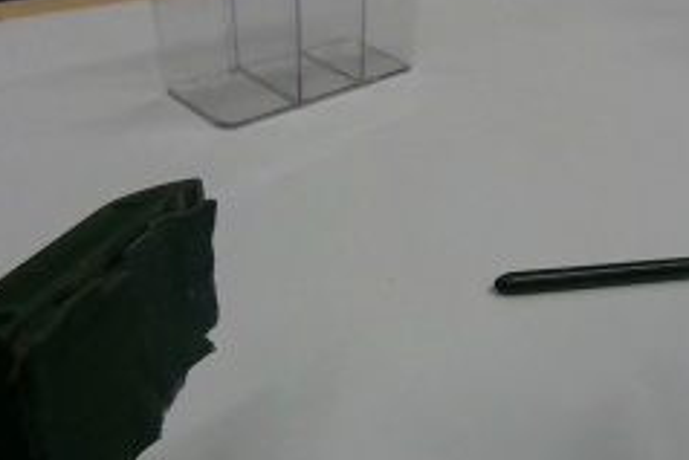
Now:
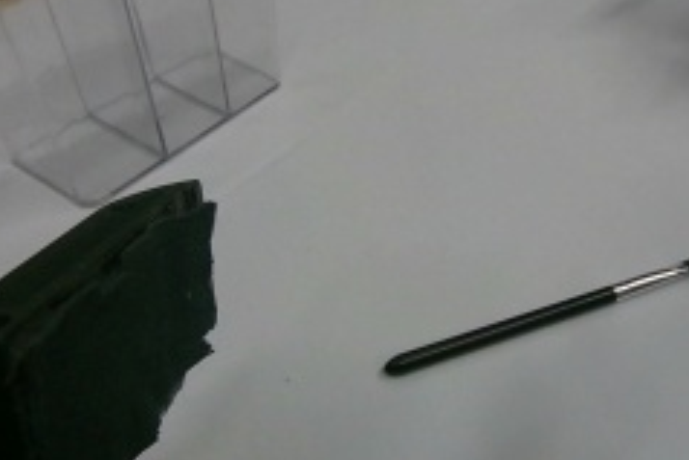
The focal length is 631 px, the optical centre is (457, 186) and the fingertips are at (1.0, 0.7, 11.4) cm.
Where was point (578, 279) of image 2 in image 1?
out of view
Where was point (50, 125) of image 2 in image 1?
[206, 71]
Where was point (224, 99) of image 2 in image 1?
[359, 70]
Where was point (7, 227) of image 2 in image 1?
[149, 136]
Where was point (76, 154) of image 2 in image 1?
[222, 92]
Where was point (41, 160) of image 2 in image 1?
[191, 92]
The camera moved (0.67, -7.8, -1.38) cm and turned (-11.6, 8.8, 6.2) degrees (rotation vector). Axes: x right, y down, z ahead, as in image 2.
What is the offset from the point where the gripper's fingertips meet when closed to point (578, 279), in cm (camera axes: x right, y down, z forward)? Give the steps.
Same point in image 1: out of view, so can't triangulate
Depth ~ 28.0 cm
Right of the camera = (x - centre x) * depth / focal length = (578 - 457) * 28.0 / 631 = 5.4 cm
Down from the camera = (y - centre y) * depth / focal length = (279 - 186) * 28.0 / 631 = 4.1 cm
Offset = (right, down, depth) - fingertips = (5.4, 4.1, 28.0) - (1.0, 0.7, 11.4) = (4.4, 3.4, 16.6) cm
Between the fingers? no
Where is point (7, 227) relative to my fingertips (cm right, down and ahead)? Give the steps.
Same point in image 1: (149, 136)
Lens distortion: small
Corrected for the turn = (149, 136) rotated by (11.6, -8.8, -6.2) degrees = (-7, 37)
Shift in y = 37 - 227 = -190 px
Pixels from centre = 37 - 186 = -149 px
Depth = (focal length * move down - pixels from centre * move ahead) / shift = (631 * (-7.8) - (-149) * (-1.38)) / (-190) = (-4921.8 - 205.62) / (-190) = -5127.42 / (-190) = 27.0 cm
Right of the camera ~ -19.5 cm
Down from the camera ~ 1.8 cm
Offset = (right, down, depth) - fingertips = (-19.5, 1.8, 27.0) - (1.0, 0.7, 11.4) = (-20.5, 1.1, 15.6) cm
Between the fingers? no
